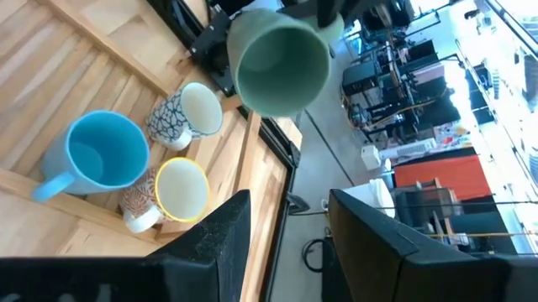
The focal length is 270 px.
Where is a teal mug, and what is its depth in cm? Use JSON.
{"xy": [277, 45], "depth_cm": 28.5}
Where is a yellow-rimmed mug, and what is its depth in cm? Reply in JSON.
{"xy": [166, 197], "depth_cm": 33.1}
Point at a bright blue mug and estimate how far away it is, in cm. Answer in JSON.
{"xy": [96, 158], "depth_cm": 36.1}
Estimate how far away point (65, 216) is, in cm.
32.7
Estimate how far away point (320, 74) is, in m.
0.254
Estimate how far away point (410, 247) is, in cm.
6.2
